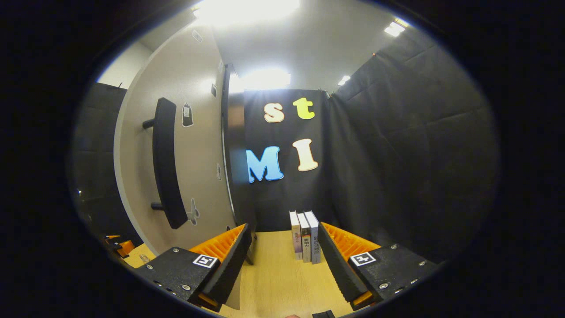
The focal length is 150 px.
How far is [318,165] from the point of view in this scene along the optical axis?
1027mm

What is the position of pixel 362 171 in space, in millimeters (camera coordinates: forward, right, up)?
(695, 433, -58)

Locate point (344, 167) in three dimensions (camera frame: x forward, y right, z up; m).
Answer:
(0.853, 0.390, -0.035)

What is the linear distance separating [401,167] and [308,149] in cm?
66.4

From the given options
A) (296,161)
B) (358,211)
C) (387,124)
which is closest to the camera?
(387,124)

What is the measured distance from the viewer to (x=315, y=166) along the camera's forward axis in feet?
3.360

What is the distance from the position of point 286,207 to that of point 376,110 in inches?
35.22

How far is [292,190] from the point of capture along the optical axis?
0.990 metres

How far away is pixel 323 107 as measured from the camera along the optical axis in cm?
103.8

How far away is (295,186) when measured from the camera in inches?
39.08

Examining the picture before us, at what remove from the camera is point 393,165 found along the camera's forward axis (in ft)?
1.574

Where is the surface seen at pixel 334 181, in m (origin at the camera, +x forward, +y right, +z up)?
(0.920, 0.352, -0.147)

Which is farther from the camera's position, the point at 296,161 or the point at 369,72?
the point at 296,161

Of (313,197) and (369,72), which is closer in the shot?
(369,72)

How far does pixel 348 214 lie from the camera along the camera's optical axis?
75.5cm

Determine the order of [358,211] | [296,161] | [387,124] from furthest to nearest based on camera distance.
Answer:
[296,161], [358,211], [387,124]

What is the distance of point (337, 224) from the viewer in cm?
84.0

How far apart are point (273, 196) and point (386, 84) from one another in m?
1.018

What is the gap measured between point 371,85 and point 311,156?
681mm

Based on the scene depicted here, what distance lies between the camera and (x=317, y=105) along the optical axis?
1.047m

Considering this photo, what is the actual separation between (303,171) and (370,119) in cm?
60.1

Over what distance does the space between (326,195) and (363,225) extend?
393 millimetres
